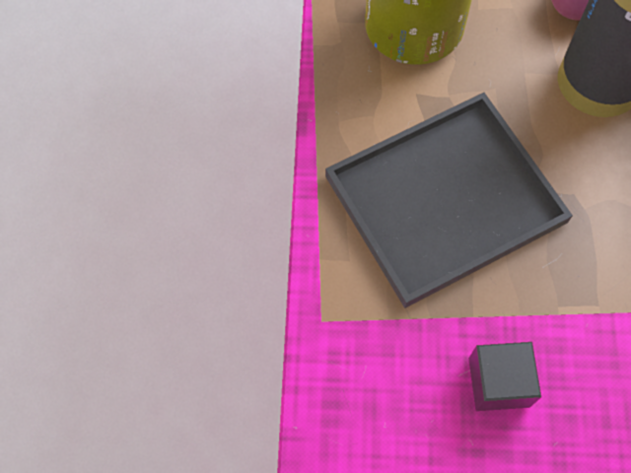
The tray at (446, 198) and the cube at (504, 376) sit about 12.1 cm from each other.
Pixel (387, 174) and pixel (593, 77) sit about 13.5 cm from each other.
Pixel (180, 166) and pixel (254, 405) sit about 39.5 cm from each other.
